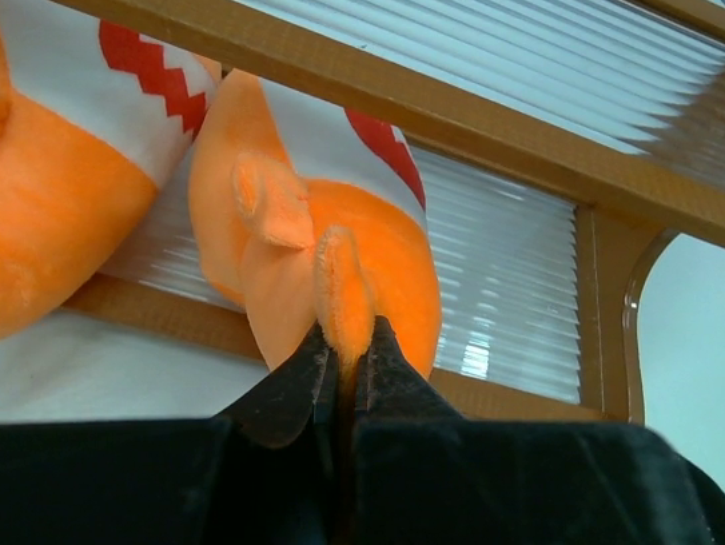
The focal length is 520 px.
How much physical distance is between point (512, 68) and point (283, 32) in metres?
0.095

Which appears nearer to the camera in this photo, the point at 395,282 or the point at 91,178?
the point at 395,282

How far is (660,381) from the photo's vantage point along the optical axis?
336 millimetres

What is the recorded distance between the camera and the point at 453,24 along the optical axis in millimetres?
204

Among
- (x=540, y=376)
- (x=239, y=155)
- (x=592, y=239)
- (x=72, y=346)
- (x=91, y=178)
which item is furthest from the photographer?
(x=592, y=239)

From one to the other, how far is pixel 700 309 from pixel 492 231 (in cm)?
17.3

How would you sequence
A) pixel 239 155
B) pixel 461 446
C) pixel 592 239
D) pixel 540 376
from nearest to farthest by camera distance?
pixel 461 446 < pixel 239 155 < pixel 540 376 < pixel 592 239

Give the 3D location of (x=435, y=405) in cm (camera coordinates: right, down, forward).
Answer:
(1.2, 2.1, 8.3)

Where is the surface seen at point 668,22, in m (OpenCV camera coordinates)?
(0.143, -0.117, 0.236)

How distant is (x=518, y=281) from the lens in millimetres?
336

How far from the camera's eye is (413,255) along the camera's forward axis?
162mm

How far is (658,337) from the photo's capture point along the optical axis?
352 mm

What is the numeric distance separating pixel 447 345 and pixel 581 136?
155 millimetres

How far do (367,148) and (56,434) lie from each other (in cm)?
15.7

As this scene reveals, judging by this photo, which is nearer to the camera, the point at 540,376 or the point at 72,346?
the point at 72,346

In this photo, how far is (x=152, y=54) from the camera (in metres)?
0.208

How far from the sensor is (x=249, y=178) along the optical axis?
161 millimetres

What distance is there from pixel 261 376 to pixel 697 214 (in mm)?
203

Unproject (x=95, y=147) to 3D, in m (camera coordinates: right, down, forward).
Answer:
(-0.100, -0.047, 0.197)

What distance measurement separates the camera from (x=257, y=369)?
0.266 meters

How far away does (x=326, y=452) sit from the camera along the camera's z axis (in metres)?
0.085

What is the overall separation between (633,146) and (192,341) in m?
0.204
